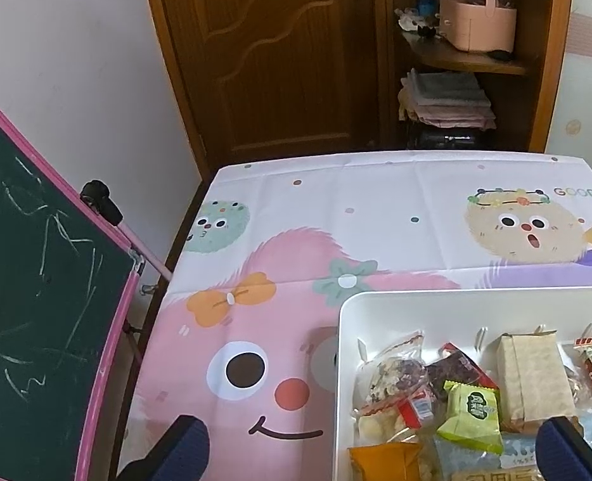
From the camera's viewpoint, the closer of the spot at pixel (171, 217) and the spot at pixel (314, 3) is the spot at pixel (314, 3).
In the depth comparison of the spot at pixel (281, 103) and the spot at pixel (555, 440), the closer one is the spot at pixel (555, 440).
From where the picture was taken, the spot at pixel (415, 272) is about forty-three centimetres away.
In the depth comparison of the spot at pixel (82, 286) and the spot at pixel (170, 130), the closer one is the spot at pixel (82, 286).
